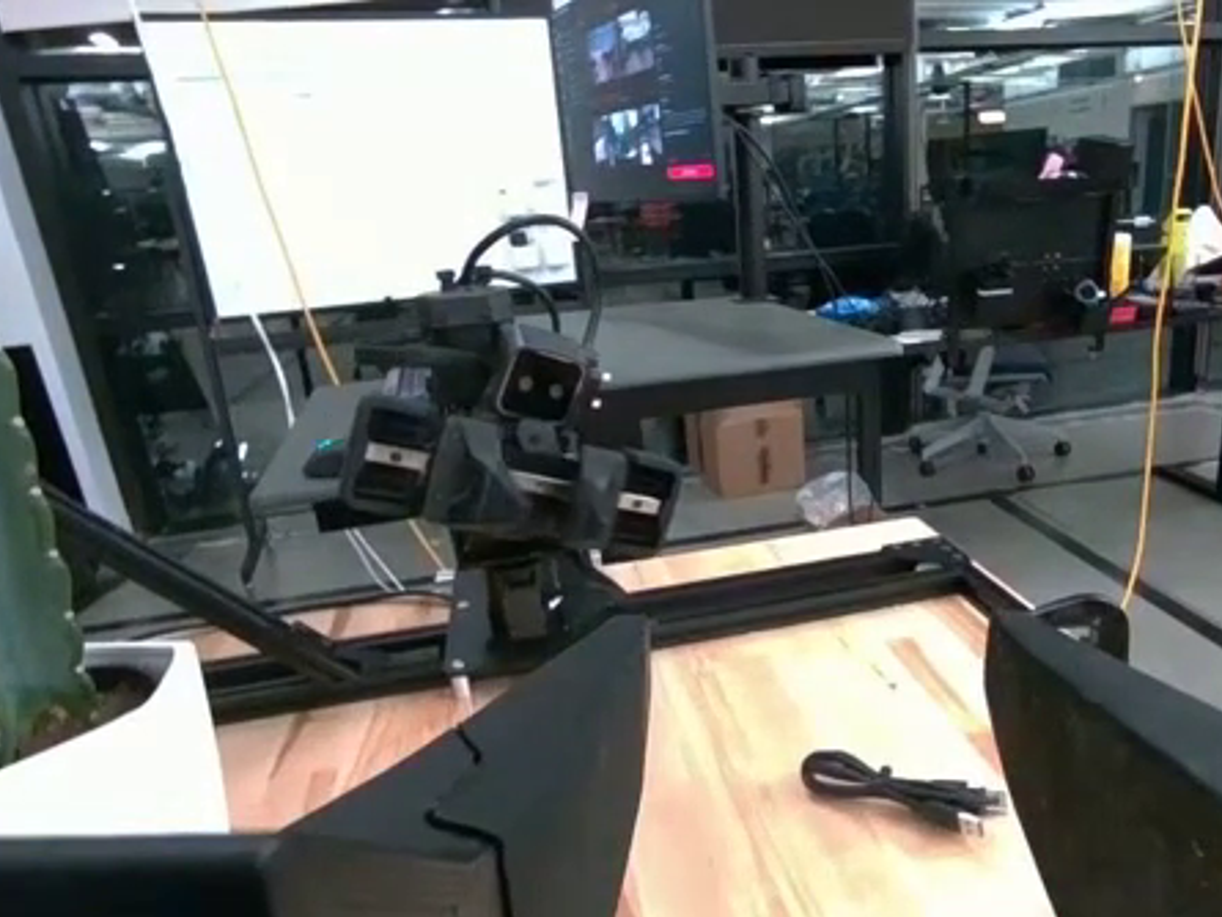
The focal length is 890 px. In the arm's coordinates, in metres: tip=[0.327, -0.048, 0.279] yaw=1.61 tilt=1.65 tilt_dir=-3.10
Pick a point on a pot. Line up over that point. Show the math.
Pot: pixel (127, 781)
Where the gripper would land: below the picture
Error right in the picture ≈ -0.294 m
Error up in the picture ≈ 0.238 m
Picture right, in the arm's axes = (cos(yaw), sin(yaw)) = (cos(1.61), sin(1.61)) = (-0.039, 0.999)
Picture up, in the arm's axes = (-sin(yaw), cos(yaw)) = (-0.999, -0.039)
Move = error right · picture right + error up · picture up = -0.294 · (-0.039, 0.999) + 0.238 · (-0.999, -0.039) = (-0.226, -0.303) m
Goal = tip + move = (0.327, -0.048) + (-0.226, -0.303) = (0.101, -0.351) m
Length of the move = √((-0.226)² + (-0.303)²) = 0.378 m
Lined up before moving (within 0.02 m)? 0.378 ≥ 0.02, so no
